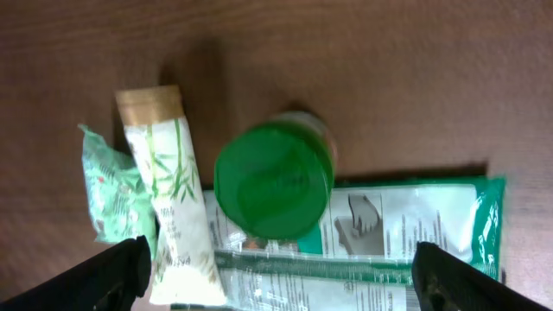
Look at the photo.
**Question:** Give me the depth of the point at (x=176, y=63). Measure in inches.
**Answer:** Approximately 9.5 inches.

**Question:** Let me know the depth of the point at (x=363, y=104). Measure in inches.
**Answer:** Approximately 8.3 inches.

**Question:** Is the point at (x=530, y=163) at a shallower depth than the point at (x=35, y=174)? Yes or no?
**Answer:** Yes.

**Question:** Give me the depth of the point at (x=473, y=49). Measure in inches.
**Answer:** Approximately 7.3 inches.

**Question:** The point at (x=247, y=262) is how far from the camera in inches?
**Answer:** Approximately 10.2 inches.

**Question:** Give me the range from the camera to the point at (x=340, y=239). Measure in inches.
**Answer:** Approximately 8.9 inches.

